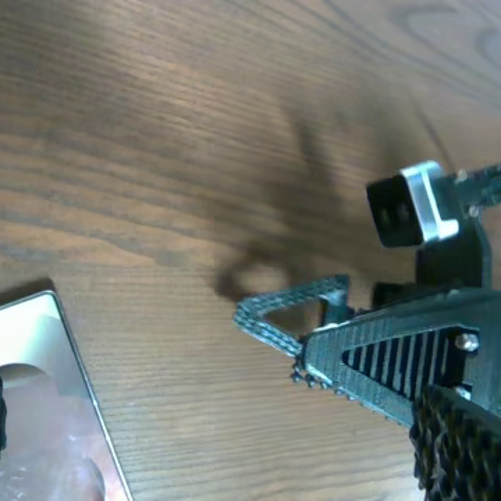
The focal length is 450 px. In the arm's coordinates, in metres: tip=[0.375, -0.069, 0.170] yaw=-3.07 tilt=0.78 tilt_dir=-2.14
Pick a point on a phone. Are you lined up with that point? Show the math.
Phone: at (57, 465)
Spot straight below the gripper: (53, 351)
Gap right in the image: about 0.007 m
Gap up in the image: about -0.061 m
Image right, in the arm's axes = (cos(yaw), sin(yaw)) = (cos(-3.07), sin(-3.07)) = (-0.997, -0.072)
Image up, in the arm's axes = (-sin(yaw), cos(yaw)) = (0.072, -0.997)
Move = gap right * image right + gap up * image up = 0.007 * (-0.997, -0.072) + (-0.061) * (0.072, -0.997) = (-0.011, 0.060) m
New position = tip + move = (0.375, -0.069) + (-0.011, 0.060) = (0.364, -0.009) m
Distance to move = sqrt((-0.011)^2 + 0.060^2) = 0.061 m
Lined up (within 0.02 m)? 0.061 >= 0.02, so no
